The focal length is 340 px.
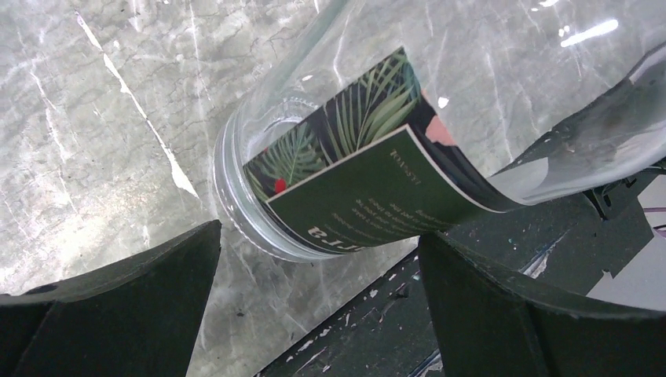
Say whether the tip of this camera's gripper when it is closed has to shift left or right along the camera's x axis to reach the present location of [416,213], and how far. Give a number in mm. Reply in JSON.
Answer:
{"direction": "right", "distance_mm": 31}

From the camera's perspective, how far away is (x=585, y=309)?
0.066 meters

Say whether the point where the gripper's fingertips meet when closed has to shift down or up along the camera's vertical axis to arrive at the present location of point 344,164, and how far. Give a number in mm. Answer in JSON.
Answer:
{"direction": "up", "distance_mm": 25}

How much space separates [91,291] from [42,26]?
0.171 meters

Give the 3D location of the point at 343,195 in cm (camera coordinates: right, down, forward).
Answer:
(0.3, 0.1, 10.3)

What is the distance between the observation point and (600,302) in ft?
0.244

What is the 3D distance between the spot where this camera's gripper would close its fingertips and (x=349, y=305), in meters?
0.083

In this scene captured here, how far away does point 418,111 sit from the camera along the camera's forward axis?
0.258 feet

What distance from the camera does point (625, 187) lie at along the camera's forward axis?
28.5 cm

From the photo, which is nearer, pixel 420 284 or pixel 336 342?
pixel 336 342

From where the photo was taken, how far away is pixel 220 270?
0.617 ft

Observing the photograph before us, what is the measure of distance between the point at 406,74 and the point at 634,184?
0.324 metres

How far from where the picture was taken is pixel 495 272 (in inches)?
3.72

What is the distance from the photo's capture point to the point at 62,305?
2.37 inches

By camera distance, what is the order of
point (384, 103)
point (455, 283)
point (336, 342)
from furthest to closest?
point (336, 342) > point (455, 283) > point (384, 103)

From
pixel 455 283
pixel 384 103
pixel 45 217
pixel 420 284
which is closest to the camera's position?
pixel 384 103

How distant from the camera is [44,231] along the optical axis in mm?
164

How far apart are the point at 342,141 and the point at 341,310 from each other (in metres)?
0.144

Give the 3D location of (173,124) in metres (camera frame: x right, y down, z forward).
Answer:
(-0.088, -0.036, 0.186)

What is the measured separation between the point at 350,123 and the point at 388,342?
172 millimetres

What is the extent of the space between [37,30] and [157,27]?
5.5 centimetres

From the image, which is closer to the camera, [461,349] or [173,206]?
[461,349]

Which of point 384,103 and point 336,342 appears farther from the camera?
point 336,342

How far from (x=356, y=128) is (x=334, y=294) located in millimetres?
144

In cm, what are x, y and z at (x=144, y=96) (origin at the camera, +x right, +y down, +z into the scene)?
(-10.1, -5.1, 18.2)

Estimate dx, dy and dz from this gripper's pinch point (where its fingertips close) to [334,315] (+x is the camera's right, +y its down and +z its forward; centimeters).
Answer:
(0.8, 5.9, 5.8)

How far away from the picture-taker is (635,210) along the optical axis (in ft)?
0.968
